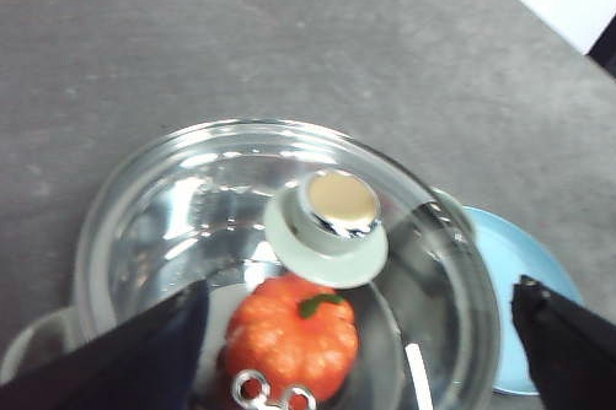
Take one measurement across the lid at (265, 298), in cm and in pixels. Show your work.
Physical size ≈ 23.4 cm
Edge pixels: (75, 298), (494, 298)
Apparent size = 494 - 75 = 419 px
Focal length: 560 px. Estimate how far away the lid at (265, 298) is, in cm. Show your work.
Depth = focal length × physical size / apparent size = 560 × 23.4 / 419 = 31.3 cm
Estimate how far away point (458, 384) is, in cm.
31.5
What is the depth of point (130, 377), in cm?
9.3
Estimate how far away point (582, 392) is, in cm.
10.0
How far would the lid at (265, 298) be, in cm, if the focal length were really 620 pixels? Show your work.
Depth = focal length × physical size / apparent size = 620 × 23.4 / 419 = 34.6 cm
